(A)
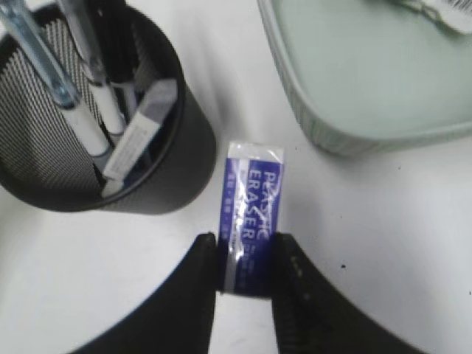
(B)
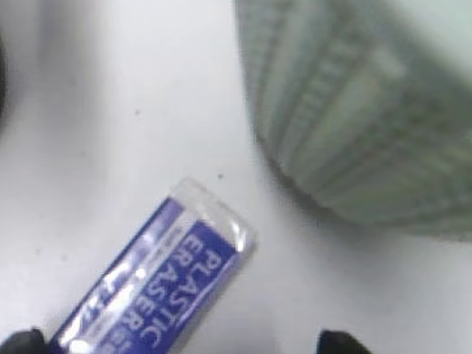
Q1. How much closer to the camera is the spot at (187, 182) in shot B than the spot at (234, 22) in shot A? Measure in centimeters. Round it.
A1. 11 cm

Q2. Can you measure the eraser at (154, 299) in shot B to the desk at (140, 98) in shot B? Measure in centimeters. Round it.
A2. 5 cm

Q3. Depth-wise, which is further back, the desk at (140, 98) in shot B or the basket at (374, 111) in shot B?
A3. the desk

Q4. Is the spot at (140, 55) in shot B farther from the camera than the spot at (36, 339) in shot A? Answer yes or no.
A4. no

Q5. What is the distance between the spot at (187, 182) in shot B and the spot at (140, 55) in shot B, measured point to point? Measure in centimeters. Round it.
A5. 3 cm

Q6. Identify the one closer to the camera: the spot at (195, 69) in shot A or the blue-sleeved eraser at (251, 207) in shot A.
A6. the blue-sleeved eraser at (251, 207) in shot A

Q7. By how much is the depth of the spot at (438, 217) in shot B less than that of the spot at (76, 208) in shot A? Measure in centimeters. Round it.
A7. 6 cm

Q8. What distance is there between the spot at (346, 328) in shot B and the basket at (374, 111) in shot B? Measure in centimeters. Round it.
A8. 8 cm

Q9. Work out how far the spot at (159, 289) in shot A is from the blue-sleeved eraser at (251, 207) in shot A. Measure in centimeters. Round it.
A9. 4 cm

